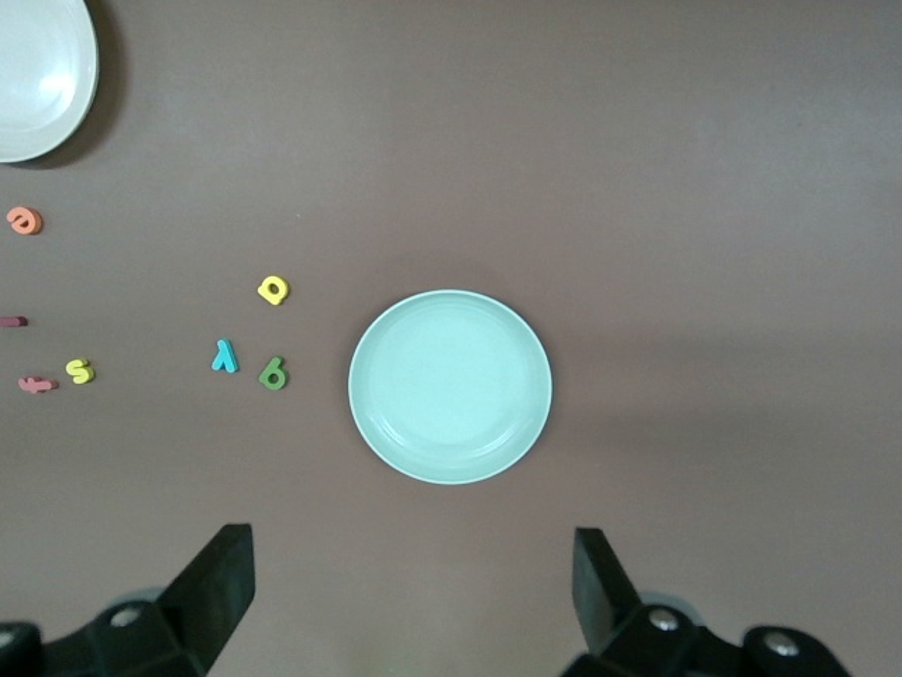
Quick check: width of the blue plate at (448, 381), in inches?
7.8 in
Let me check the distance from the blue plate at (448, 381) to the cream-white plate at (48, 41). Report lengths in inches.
18.8 in
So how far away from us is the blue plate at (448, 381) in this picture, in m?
0.552 m
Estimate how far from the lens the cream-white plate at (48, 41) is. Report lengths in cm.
48.5 cm
